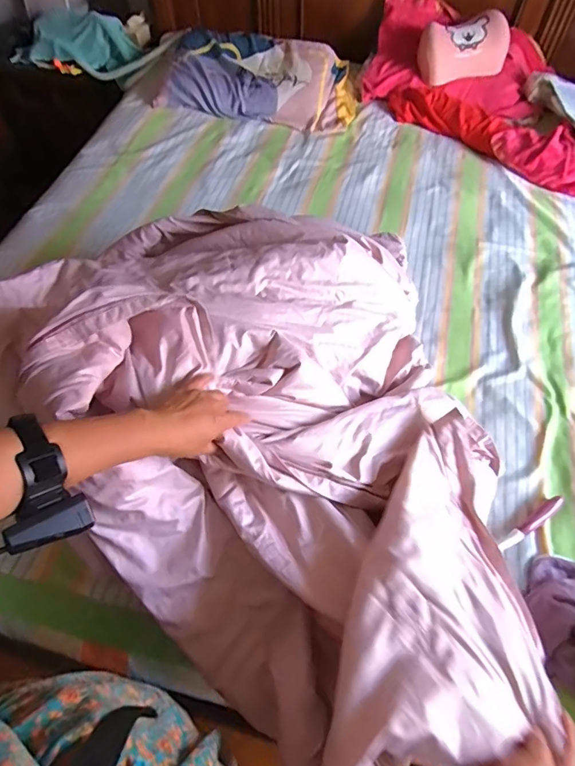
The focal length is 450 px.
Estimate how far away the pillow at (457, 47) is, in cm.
145.8
